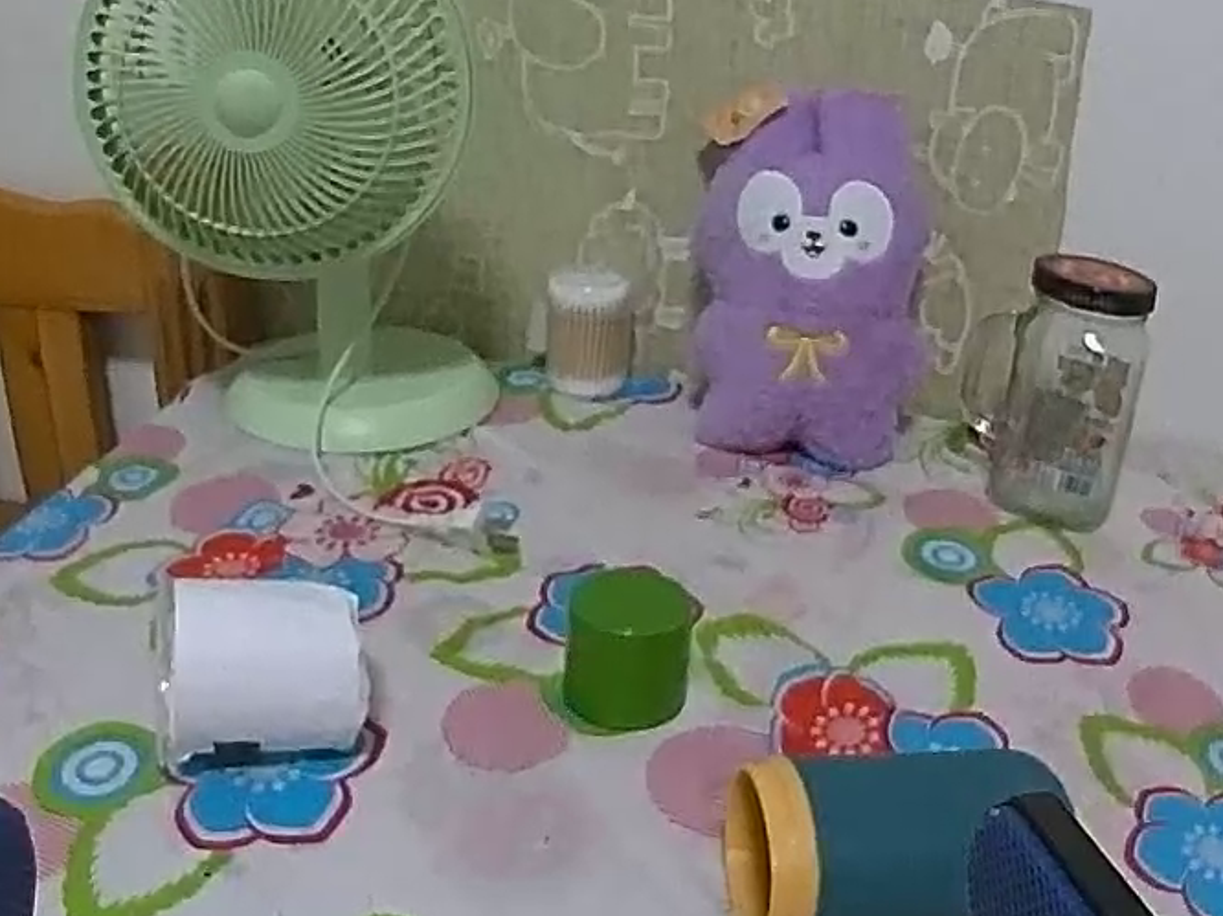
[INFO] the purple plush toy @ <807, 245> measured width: 123 mm
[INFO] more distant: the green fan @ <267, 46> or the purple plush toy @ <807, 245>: The purple plush toy
